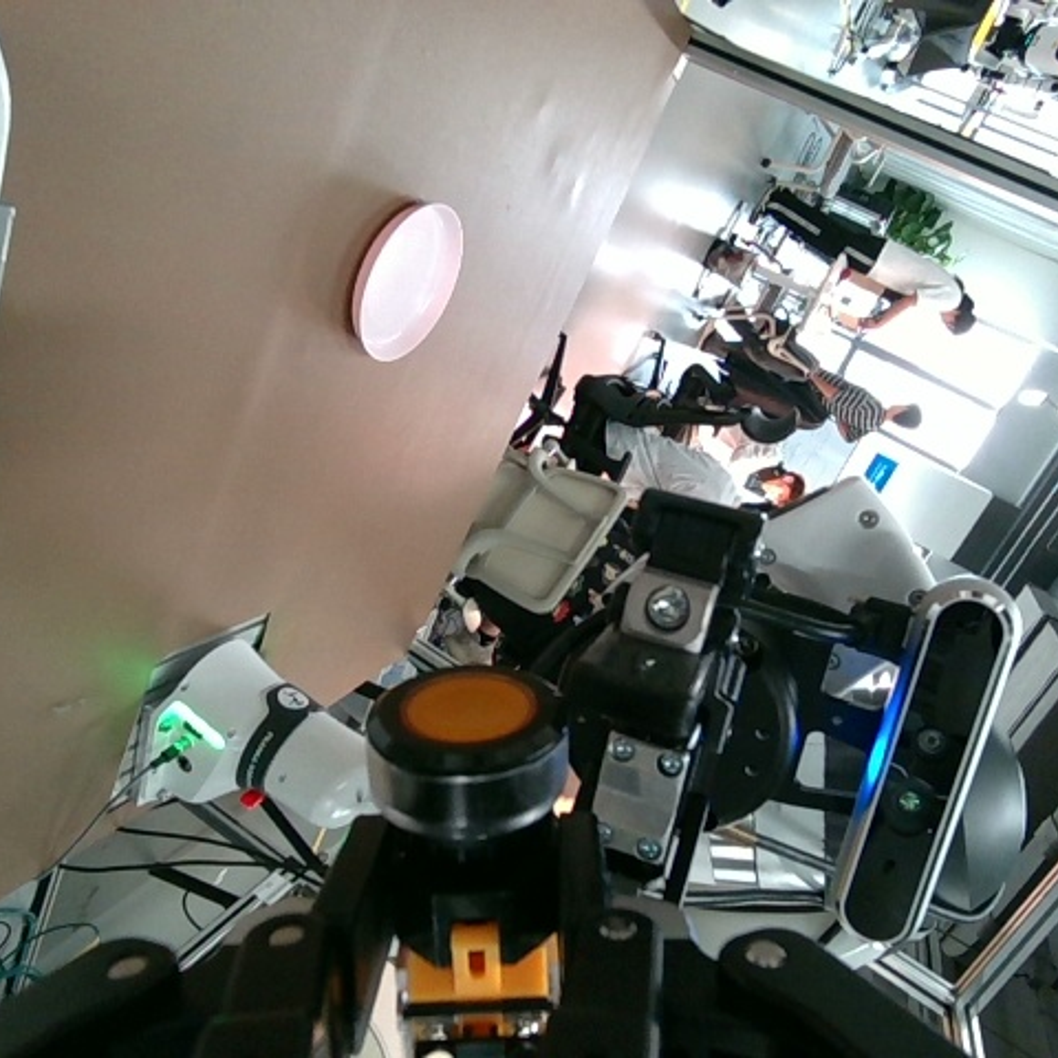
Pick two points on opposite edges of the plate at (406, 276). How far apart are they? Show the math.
True size ≈ 18.5 cm
Edges: (369, 354), (444, 205)
Size in the image = √((444 − 369)² + (354 − 205)²) = 167 px
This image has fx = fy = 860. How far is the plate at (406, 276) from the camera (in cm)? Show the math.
Distance = focal length × true size ÷ size in the image = 860 × 18.5 ÷ 167 = 95.3 cm
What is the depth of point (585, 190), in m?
1.290
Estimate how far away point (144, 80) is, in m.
0.556
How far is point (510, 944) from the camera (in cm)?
13.8
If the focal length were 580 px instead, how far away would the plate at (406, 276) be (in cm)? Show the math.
Distance = focal length × true size ÷ size in the image = 580 × 18.5 ÷ 167 = 64.3 cm
